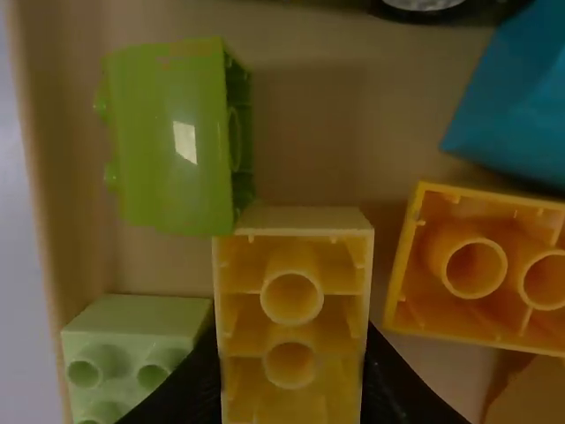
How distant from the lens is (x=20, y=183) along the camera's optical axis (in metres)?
0.10

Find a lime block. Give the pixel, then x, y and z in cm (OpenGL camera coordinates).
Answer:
(172, 142), at (-2.1, 1.3, -6.3)

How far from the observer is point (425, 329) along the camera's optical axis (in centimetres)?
8.1

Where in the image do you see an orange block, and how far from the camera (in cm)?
(481,264), 8.1 cm

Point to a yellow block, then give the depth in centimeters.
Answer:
(292, 309), 7.0 centimeters

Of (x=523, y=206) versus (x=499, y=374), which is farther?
(x=499, y=374)

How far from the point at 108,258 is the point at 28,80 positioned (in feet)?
0.17

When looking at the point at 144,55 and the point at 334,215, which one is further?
the point at 334,215

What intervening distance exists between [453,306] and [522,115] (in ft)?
0.16

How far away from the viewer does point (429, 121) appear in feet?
0.29

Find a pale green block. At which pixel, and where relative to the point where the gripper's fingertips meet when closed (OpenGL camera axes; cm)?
(132,345), offset (-3.9, 0.2, 1.1)

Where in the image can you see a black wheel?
(425,6)

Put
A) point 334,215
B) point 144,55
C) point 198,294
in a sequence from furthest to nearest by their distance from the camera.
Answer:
point 198,294 → point 334,215 → point 144,55

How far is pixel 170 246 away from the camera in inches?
3.94

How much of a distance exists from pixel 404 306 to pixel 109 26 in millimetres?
103

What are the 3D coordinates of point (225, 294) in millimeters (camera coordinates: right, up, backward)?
(-14, -17, -73)

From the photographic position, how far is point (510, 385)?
101 mm

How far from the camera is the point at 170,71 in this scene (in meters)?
0.06

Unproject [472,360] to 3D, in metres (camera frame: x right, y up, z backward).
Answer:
(0.057, -0.045, -0.106)

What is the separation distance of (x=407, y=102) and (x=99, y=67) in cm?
8.1

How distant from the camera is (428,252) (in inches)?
3.28

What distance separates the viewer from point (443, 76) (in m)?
0.09
